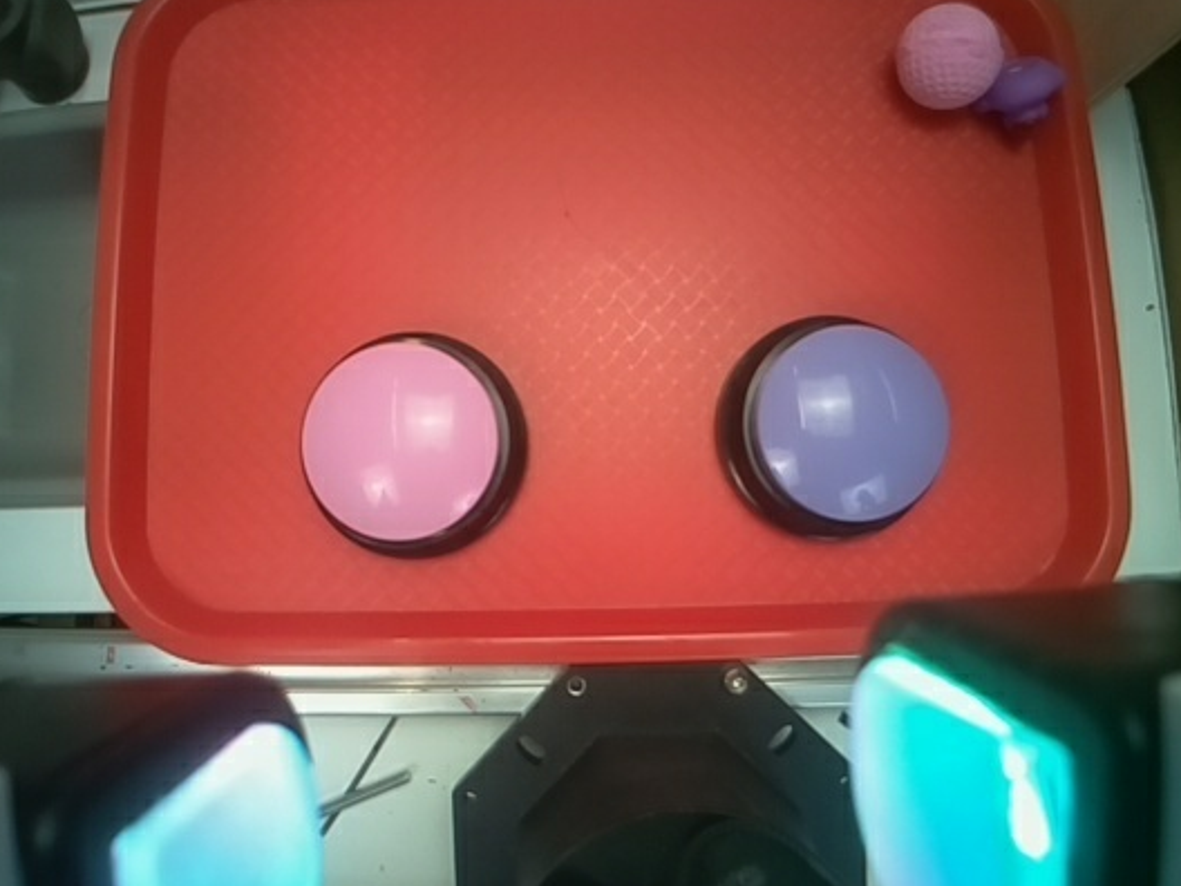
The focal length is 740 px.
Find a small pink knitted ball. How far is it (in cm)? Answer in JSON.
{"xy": [951, 52], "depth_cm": 28.7}
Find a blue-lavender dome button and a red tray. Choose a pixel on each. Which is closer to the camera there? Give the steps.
Blue-lavender dome button: pixel (846, 423), depth ≈ 26.8 cm
Red tray: pixel (584, 148), depth ≈ 31.4 cm
Compare the depths: 26.8 < 31.4
Closer: blue-lavender dome button
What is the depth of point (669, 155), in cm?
31.4
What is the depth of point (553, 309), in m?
0.306
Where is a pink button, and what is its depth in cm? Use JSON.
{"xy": [405, 444], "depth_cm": 26.3}
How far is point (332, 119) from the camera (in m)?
0.313
